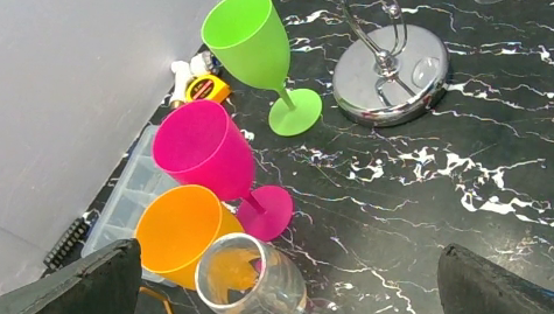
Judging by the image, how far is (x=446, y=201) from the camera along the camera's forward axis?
0.514 m

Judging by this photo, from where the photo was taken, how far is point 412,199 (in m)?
0.531

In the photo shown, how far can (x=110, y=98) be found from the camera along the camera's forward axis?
2.420ft

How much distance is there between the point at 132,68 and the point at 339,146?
343mm

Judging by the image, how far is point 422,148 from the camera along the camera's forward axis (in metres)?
0.559

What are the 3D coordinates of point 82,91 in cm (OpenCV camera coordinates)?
(-26.4, -8.8, 70.1)

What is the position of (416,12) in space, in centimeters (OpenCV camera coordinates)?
(18.6, -19.1, 67.4)

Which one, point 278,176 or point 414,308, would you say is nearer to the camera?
point 414,308

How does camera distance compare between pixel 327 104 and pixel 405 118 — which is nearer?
pixel 405 118

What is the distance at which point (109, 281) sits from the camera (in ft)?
0.411

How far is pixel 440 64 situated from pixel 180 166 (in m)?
0.320

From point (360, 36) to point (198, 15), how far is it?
32.1 cm

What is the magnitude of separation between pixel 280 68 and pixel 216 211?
0.200 metres

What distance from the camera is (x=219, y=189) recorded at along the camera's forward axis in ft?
1.605

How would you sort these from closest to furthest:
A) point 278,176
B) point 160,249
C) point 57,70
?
point 160,249 → point 278,176 → point 57,70

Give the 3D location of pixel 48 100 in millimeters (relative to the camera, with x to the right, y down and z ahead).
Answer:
(-295, -72, 668)

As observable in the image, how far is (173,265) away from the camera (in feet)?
1.485

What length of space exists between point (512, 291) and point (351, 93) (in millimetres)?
533

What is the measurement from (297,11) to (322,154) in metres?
0.274

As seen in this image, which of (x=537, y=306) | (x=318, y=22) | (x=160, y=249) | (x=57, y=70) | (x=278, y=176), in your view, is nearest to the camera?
(x=537, y=306)

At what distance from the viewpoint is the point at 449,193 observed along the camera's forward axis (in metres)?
0.518

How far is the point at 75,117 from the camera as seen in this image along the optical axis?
70.2 cm

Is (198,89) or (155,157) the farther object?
(198,89)
